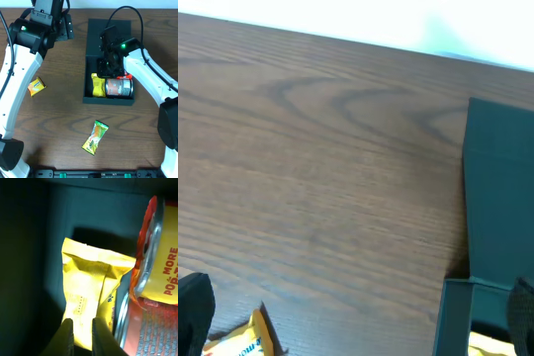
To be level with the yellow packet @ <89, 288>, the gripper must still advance 0.05 meters.
